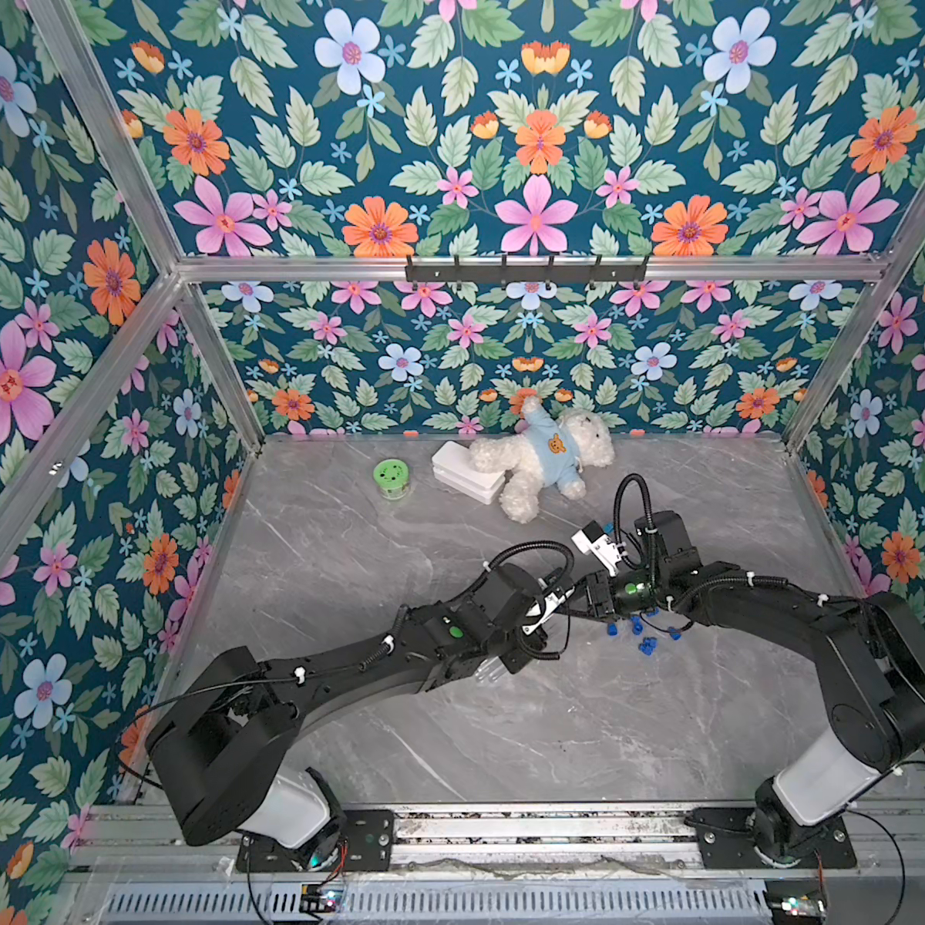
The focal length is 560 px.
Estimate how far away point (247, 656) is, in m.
0.471
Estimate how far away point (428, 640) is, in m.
0.594
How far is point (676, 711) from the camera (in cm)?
86.6
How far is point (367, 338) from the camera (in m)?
1.075
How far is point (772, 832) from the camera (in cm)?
65.7
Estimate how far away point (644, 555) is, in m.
0.780
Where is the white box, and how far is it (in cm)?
(453, 466), 111.8 cm
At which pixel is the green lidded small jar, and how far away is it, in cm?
(392, 478), 110.2 cm
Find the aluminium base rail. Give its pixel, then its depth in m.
(115, 839), 0.771 m
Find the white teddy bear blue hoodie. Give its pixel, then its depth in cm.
(554, 451), 109.5 cm
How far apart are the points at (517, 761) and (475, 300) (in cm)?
76.7
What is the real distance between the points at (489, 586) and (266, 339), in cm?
72.2
